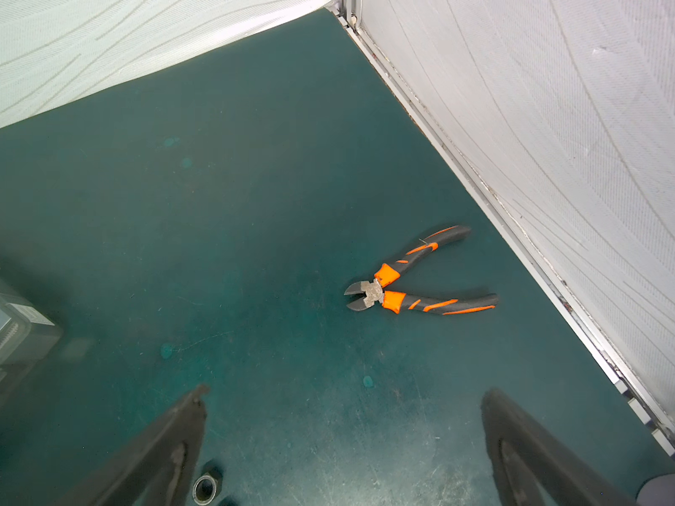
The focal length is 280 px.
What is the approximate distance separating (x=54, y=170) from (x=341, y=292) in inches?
16.38

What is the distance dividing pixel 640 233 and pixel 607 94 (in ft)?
0.40

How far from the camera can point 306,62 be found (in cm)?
43.6

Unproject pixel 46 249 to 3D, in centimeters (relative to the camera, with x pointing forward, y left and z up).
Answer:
(34.9, 35.0, 0.4)

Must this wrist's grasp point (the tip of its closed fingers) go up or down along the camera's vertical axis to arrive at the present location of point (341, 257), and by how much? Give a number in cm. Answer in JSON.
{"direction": "up", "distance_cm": 4.4}

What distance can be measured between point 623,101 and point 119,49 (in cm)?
59.7

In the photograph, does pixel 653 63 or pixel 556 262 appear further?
pixel 556 262

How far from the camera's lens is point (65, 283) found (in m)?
0.34

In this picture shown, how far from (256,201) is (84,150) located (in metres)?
0.26

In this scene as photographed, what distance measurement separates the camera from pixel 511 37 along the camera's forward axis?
280mm

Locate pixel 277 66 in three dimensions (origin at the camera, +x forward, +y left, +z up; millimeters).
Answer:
(434, 91, 270)

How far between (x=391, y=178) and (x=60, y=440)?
0.43 m

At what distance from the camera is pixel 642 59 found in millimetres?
201

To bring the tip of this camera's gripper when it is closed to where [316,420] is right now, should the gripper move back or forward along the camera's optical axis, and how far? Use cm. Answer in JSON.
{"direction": "forward", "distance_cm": 18.5}

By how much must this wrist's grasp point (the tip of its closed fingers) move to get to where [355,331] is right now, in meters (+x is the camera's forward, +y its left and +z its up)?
(0.210, -0.019, -0.030)

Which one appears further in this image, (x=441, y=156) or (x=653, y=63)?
(x=441, y=156)

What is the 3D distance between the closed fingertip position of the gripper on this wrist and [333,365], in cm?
20.9

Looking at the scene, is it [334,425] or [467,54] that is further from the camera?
[467,54]

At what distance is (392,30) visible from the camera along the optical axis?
17.47 inches

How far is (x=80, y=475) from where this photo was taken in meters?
0.28

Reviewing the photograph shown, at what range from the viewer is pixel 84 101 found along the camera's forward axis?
424mm

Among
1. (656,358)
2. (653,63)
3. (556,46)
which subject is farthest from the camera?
(656,358)

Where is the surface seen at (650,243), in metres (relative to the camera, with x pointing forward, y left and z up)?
(0.251, -0.283, 0.008)

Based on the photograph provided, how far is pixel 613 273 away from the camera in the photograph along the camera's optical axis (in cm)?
29.6

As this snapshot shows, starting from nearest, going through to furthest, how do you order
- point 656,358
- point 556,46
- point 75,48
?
point 556,46, point 656,358, point 75,48

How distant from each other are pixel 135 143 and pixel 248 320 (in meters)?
0.29

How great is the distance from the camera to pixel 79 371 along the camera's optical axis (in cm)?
30.4
